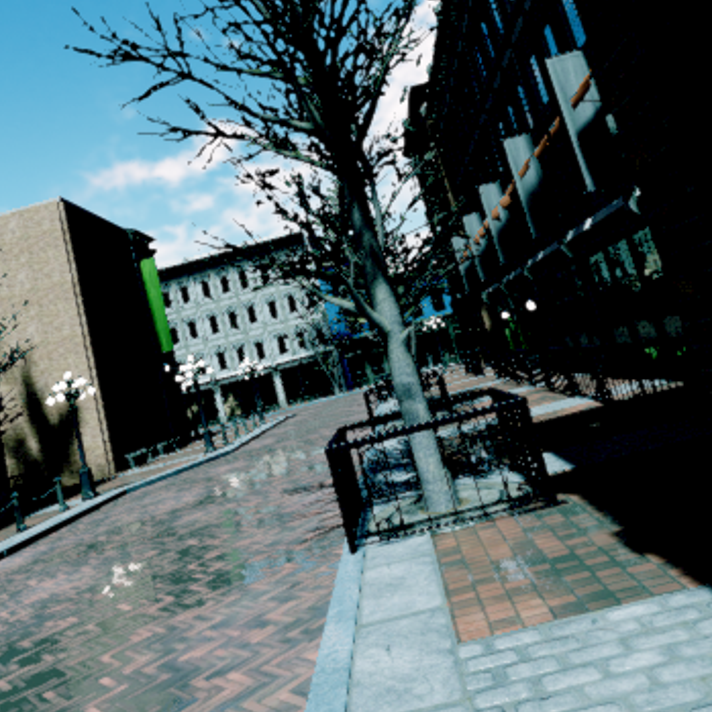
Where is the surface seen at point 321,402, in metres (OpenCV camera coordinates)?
(-2.56, 3.07, 47.30)

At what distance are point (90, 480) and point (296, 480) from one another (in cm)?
858

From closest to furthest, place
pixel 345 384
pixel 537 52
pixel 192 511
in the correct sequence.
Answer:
pixel 192 511, pixel 537 52, pixel 345 384

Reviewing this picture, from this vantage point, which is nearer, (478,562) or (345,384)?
(478,562)

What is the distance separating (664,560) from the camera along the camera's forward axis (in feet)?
15.4

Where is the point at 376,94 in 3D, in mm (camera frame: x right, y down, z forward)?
(229, -3026, 7197)

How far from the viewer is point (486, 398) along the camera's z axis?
1830cm

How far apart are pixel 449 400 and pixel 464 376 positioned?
23865 millimetres

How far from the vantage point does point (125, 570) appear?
9.31 meters

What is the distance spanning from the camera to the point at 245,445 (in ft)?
84.7

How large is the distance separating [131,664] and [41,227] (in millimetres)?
25395

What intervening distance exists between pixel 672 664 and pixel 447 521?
11.7ft

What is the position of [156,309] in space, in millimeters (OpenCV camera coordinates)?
(-10673, -2621, 34320)

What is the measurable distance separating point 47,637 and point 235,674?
320 centimetres

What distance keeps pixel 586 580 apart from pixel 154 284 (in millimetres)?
32543

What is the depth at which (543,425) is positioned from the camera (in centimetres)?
1151

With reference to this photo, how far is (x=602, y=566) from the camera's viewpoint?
4.87 metres

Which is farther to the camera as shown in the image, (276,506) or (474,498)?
(276,506)

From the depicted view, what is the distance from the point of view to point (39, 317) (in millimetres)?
26843

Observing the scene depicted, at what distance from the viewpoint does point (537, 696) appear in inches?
135

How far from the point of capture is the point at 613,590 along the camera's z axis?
4.43 m

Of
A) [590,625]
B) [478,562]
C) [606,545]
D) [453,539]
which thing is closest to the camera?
[590,625]

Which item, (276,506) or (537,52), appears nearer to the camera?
(276,506)
